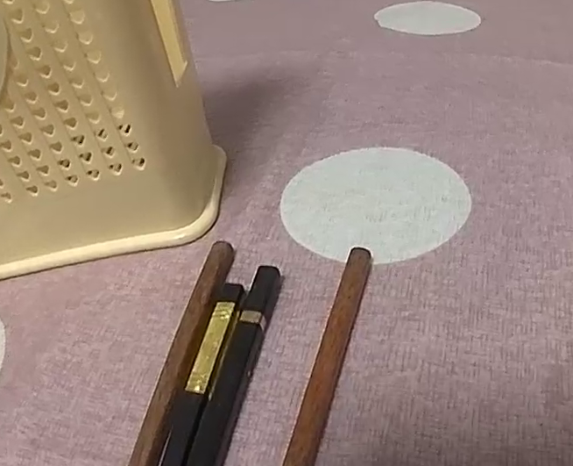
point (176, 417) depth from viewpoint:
139 mm
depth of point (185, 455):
131 mm
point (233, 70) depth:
316 mm
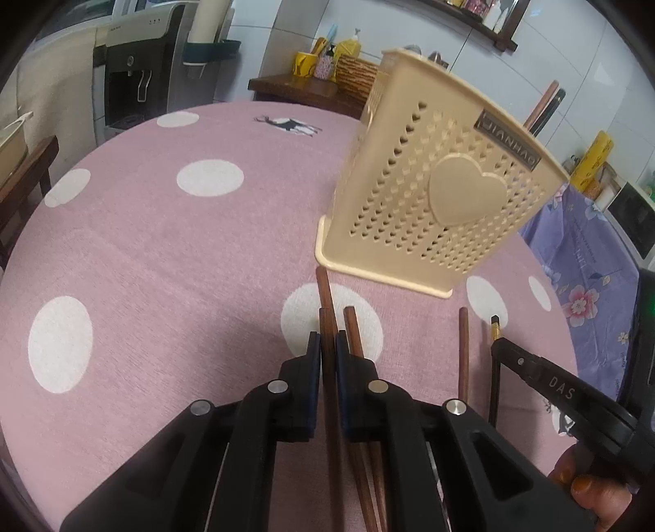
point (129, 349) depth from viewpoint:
107 mm
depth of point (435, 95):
86 mm
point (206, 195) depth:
199 mm
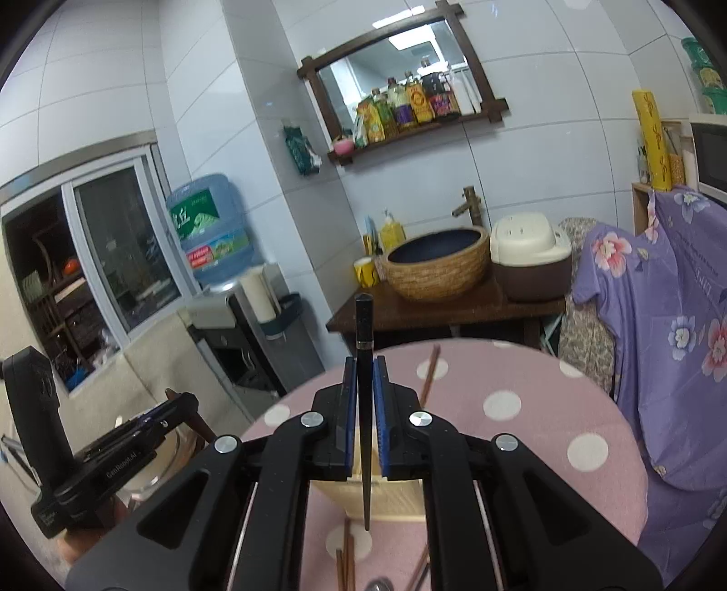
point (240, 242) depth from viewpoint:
921 mm
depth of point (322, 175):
1087 mm
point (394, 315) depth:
886 mm
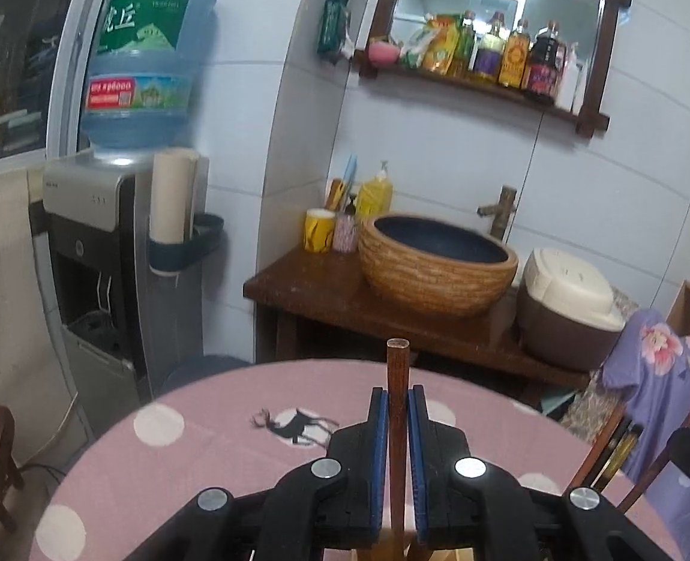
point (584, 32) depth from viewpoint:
738 mm
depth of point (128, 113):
571 mm
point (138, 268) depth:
664 mm
